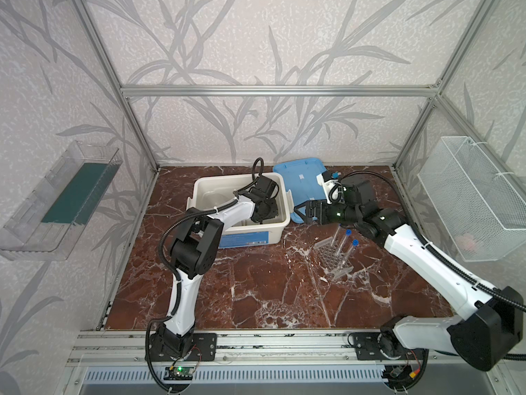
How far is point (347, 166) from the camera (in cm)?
123.5
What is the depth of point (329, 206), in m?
0.692
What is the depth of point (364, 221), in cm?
57.8
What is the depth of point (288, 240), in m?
0.983
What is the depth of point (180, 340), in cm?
63.2
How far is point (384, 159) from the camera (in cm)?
126.9
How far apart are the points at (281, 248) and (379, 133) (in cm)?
68.4
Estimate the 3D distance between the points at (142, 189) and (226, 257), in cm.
55.4
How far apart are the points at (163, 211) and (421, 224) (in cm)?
109.5
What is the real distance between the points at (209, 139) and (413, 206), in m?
0.973
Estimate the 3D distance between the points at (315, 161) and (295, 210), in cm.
56.0
